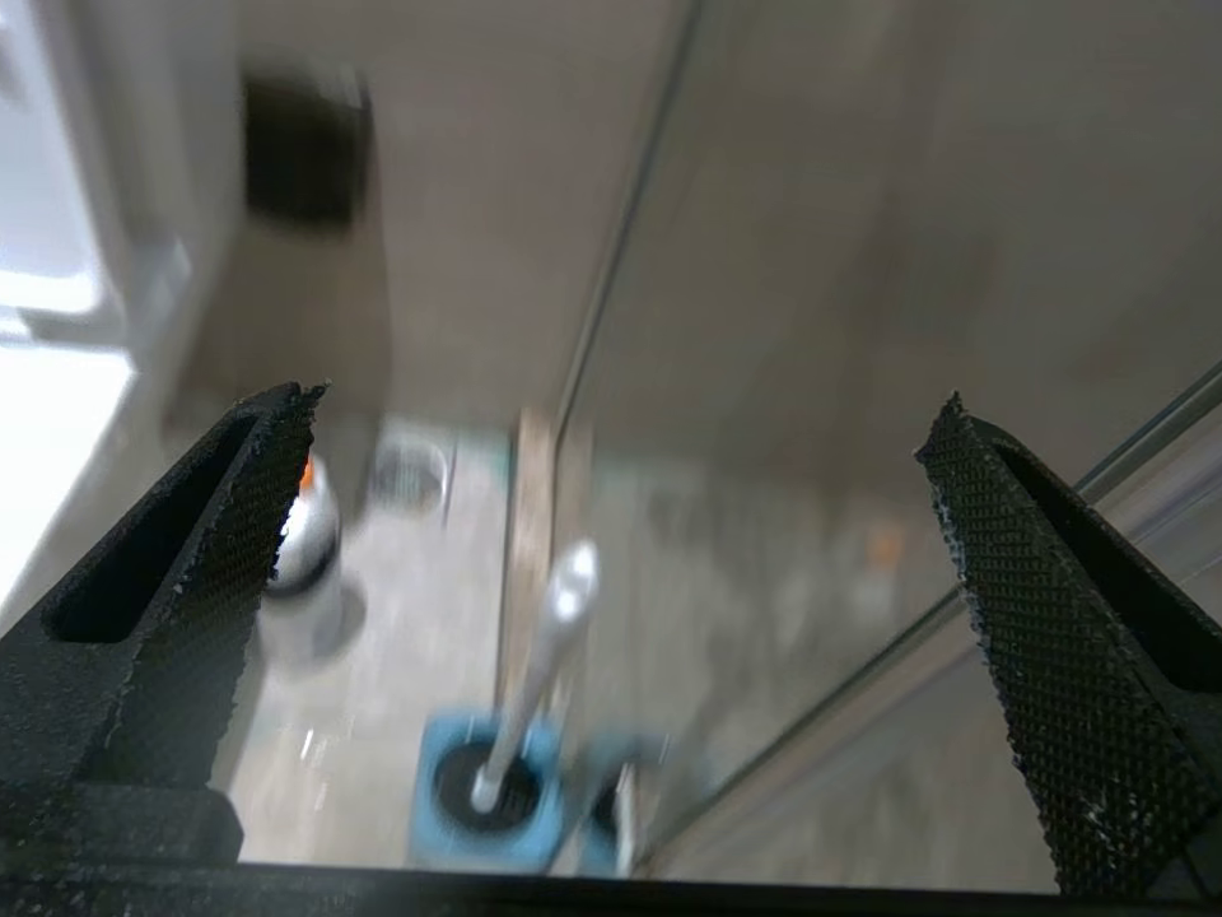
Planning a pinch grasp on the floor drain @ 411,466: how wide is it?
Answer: 8.2 cm
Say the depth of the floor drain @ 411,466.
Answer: 94.8 cm
